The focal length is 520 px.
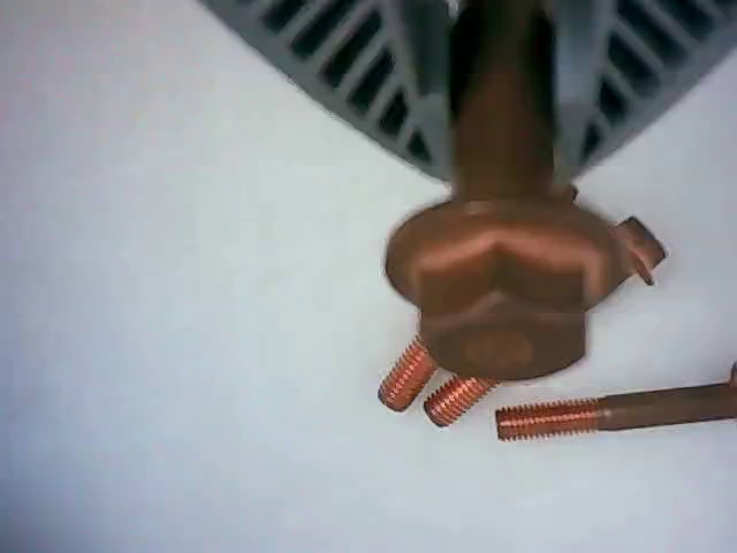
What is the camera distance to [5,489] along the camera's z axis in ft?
0.975

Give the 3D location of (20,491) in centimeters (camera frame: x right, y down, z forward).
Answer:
(-19.9, 12.3, 29.6)

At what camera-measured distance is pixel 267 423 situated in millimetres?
290

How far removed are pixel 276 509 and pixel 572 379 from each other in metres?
0.172

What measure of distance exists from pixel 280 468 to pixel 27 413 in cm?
15.6

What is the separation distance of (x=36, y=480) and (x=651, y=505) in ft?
1.092

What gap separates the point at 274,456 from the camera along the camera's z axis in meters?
0.285

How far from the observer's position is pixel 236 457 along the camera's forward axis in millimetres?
287

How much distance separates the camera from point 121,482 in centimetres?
29.1

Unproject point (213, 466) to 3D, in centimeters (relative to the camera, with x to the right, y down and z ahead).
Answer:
(-8.5, 10.4, 28.8)

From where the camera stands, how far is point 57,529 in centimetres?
28.9

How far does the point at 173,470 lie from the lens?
290mm

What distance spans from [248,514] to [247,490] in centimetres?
1.2

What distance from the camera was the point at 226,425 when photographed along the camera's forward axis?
29.2 cm

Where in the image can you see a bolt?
[502,277]
